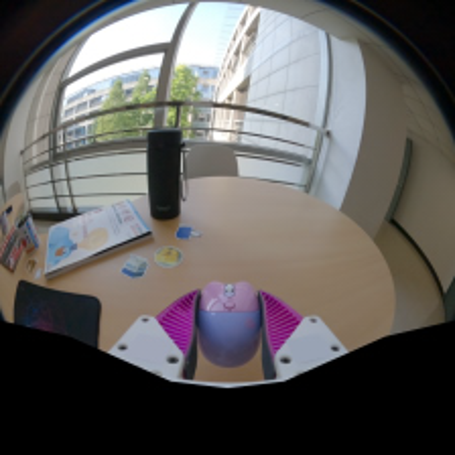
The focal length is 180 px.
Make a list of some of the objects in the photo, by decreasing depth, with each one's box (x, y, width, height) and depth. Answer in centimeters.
- gray chair: [187, 144, 51, 35], 105.2 cm
- blue sticker: [177, 225, 16, 15], 38.7 cm
- black cylindrical speaker: [146, 128, 37, 91], 33.9 cm
- yellow round sticker: [154, 246, 29, 22], 31.7 cm
- blue sticker: [122, 254, 26, 24], 28.1 cm

